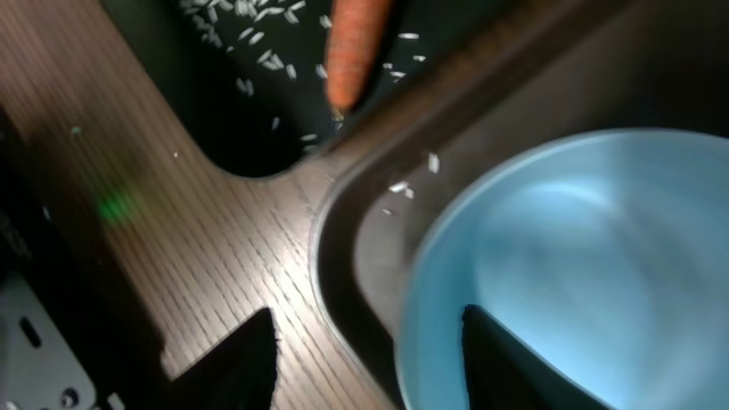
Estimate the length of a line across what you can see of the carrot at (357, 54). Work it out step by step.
Actual span ≈ 1.9 cm
Edges: (327, 49), (375, 57)
Span in pixels = √((375 - 327)² + (57 - 49)²) = 49 px
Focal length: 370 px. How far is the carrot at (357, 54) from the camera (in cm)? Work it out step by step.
Depth = focal length × actual span / span in pixels = 370 × 1.9 / 49 = 14.3 cm
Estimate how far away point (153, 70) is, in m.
0.130
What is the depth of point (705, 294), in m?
0.122
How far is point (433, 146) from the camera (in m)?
0.147
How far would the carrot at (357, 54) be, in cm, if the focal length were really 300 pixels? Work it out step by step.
Depth = focal length × actual span / span in pixels = 300 × 1.9 / 49 = 11.6 cm
